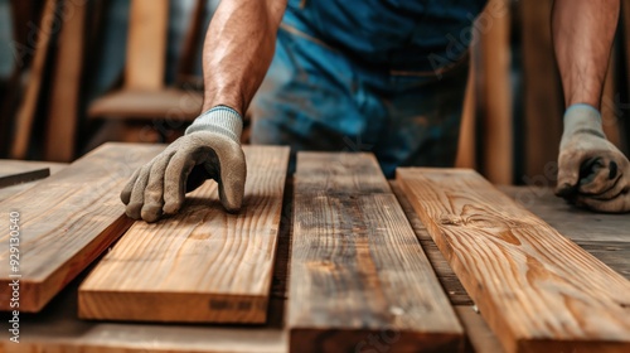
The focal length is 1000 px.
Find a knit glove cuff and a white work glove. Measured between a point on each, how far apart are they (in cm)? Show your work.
Knit glove cuff: pixel (219, 122), depth: about 140.0 cm
White work glove: pixel (192, 168), depth: about 132.5 cm
Offset in the image plane: about 7.1 cm
Depth offset = 140.0 - 132.5 = 7.5 cm
Total distance = sqrt(offset in the image plane^2 + depth offset^2) = sqrt(7.1^2 + 7.5^2) = 10.3 cm
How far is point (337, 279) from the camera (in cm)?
108.9
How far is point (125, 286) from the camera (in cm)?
105.3
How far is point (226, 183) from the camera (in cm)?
131.6
